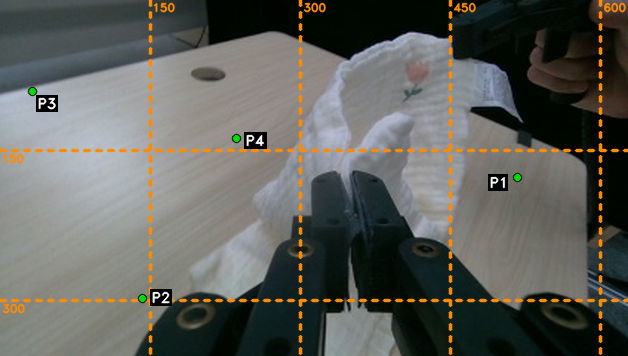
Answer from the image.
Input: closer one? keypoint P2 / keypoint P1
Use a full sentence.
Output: Comparing keypoint P2 and keypoint P1, the smaller distance from the camera belongs to keypoint P2.
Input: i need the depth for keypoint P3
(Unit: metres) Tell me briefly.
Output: From the lens, keypoint P3 is about 0.373 m away.
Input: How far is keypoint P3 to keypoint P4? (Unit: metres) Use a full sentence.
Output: Going straight from keypoint P3 to keypoint P4 covers 0.245 m.
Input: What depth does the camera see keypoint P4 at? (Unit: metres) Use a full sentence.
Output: The z-distance from the camera to keypoint P4 is 0.371 m.
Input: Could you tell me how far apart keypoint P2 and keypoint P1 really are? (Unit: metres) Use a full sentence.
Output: A string stretched from keypoint P2 to keypoint P1 would measure 0.424 m.
